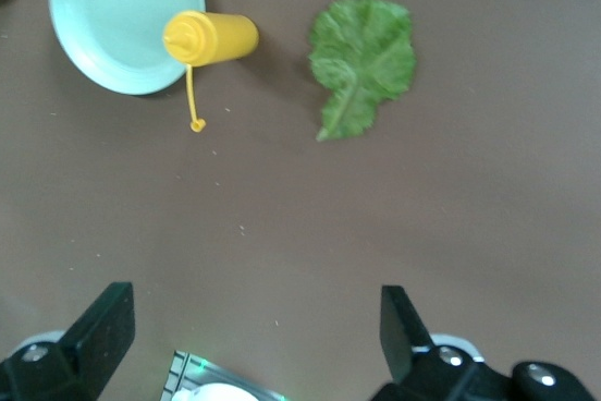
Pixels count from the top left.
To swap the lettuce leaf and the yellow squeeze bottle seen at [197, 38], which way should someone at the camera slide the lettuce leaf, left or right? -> Left
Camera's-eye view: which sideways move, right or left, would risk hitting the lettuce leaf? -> Right
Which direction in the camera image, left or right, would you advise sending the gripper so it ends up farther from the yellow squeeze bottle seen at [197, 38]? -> Right
